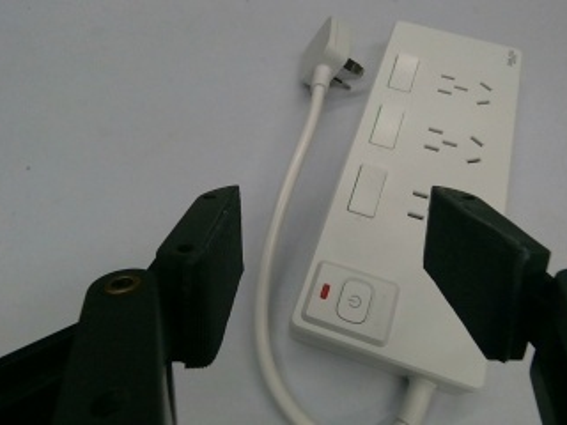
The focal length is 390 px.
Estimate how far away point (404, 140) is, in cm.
21.4
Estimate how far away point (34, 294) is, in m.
0.196
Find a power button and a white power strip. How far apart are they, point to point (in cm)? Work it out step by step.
Power button: pixel (355, 298), depth ≈ 17.0 cm
White power strip: pixel (433, 139), depth ≈ 21.4 cm
Difference across the image ≈ 9.3 cm
Depth difference = 21.4 - 17.0 = 4.4 cm
Straight-line distance = √(difference across the image² + depth difference²) = √(9.3² + 4.4²) = 10.3 cm
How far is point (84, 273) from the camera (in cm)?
20.2
